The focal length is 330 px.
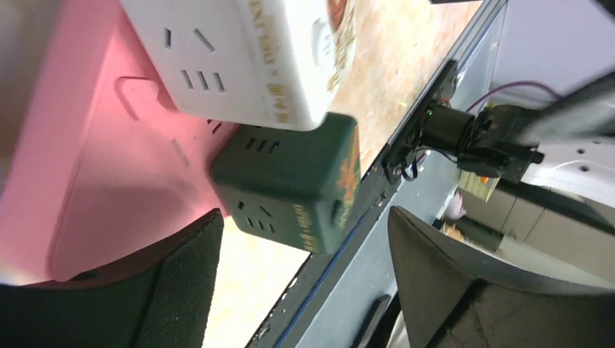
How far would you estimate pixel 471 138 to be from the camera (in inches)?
16.23

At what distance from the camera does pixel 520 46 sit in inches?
25.04

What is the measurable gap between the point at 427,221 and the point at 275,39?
787 millimetres

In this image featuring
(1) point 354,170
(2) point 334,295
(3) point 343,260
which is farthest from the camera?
(2) point 334,295

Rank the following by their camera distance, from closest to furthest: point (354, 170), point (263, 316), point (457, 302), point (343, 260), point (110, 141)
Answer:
point (457, 302), point (110, 141), point (354, 170), point (263, 316), point (343, 260)

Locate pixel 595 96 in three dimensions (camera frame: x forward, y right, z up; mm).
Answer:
(104, 92, 25)

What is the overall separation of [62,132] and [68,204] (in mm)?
24

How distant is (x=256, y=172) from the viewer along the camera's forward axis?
0.150 metres

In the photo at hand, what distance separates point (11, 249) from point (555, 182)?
459 mm

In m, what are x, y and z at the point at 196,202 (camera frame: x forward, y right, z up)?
(0.157, -0.053, -0.014)

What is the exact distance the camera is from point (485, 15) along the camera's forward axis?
0.523 m

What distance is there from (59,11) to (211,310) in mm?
237

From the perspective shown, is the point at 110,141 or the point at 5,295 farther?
the point at 110,141

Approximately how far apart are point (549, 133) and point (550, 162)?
11.82 inches

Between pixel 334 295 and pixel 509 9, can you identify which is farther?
pixel 509 9

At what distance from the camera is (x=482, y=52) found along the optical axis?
1.906ft

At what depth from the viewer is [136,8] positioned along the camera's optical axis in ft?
0.302

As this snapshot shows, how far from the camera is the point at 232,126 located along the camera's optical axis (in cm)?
16.1

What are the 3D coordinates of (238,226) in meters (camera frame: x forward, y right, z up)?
(0.182, -0.038, -0.029)

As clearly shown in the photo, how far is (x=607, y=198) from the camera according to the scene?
341mm

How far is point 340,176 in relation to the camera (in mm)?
156

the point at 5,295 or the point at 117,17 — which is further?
the point at 117,17

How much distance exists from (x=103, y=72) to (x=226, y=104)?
0.125 feet
